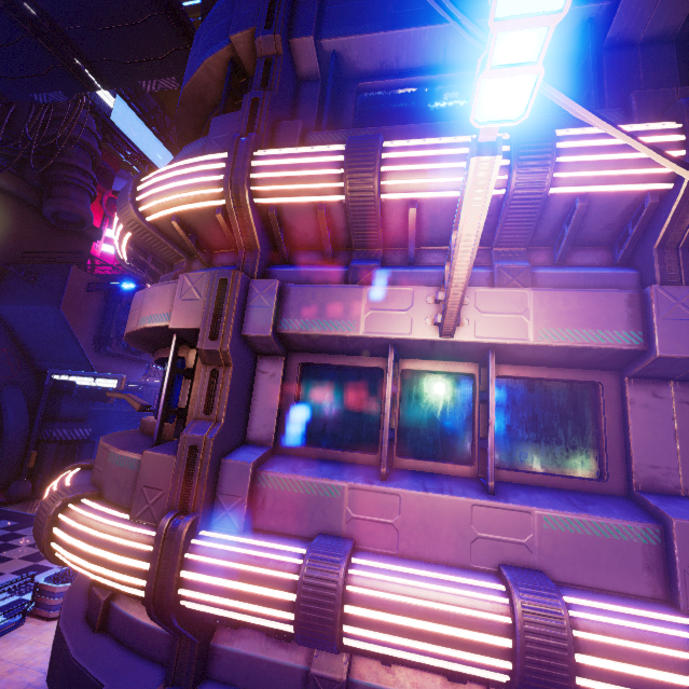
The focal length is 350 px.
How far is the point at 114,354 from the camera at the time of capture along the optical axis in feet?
74.2

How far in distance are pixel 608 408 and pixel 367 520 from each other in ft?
10.0

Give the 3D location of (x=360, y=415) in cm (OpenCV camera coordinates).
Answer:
(22, 97, 469)

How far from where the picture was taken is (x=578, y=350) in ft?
12.4

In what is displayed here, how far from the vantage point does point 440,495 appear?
365 cm

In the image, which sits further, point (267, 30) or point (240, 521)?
point (267, 30)

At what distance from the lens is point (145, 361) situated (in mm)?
25195

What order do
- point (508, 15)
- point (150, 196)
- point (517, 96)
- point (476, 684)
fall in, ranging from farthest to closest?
point (150, 196) > point (476, 684) > point (517, 96) > point (508, 15)

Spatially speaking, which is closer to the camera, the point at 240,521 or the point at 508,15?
the point at 508,15

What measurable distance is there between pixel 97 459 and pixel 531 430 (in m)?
5.99

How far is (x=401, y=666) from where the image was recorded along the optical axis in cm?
375

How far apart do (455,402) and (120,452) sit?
444 cm

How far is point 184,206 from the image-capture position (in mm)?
4800

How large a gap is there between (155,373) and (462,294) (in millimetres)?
53935

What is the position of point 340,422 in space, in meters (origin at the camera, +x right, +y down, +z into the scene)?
(-0.06, 1.06, 4.72)

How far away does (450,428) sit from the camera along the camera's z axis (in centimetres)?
444

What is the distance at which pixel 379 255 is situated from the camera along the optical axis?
15.7 feet

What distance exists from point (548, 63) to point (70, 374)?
25.4m

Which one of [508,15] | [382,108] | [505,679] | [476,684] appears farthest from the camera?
[382,108]

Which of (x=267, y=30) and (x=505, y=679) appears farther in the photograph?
(x=267, y=30)

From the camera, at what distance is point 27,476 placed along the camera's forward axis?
70.4 feet

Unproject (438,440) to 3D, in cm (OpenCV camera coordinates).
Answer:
(121, 123, 444)

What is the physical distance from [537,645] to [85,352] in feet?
84.5
